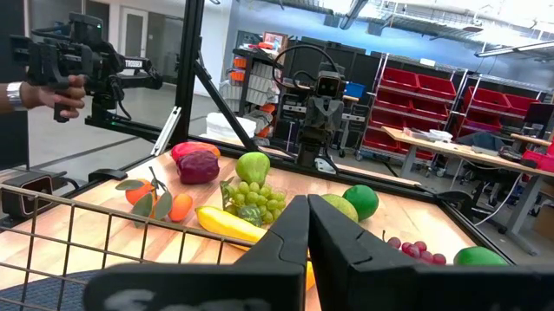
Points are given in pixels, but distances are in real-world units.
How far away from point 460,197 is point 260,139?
8.235 feet

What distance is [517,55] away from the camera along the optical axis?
4.509m

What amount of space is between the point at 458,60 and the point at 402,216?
5.248 metres

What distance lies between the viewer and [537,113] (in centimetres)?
358.8

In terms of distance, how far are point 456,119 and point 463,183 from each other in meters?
1.214

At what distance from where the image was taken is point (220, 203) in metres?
0.515

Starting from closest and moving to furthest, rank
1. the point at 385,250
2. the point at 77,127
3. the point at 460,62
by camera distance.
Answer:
the point at 385,250
the point at 77,127
the point at 460,62

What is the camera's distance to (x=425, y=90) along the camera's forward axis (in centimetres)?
383.9

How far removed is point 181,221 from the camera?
43.2cm

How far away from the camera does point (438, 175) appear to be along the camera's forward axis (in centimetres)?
376.4

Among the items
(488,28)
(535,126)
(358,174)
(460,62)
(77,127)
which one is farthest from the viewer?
(460,62)

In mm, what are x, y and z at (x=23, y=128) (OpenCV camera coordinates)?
(-1911, -204, 2105)

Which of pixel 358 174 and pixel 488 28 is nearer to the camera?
pixel 358 174

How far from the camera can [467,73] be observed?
4.271 meters

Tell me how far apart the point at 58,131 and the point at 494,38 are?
618.9 cm

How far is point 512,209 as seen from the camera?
293.4 centimetres

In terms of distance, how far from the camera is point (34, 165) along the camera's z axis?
2.238 m

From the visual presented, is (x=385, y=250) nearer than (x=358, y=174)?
Yes

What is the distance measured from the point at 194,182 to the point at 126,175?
0.125 meters

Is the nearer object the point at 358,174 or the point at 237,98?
the point at 358,174

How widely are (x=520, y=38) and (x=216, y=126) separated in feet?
16.158

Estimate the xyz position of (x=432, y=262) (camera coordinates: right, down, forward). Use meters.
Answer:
(0.215, 0.147, 0.382)

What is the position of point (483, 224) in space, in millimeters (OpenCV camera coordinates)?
(2120, 714, 2838)
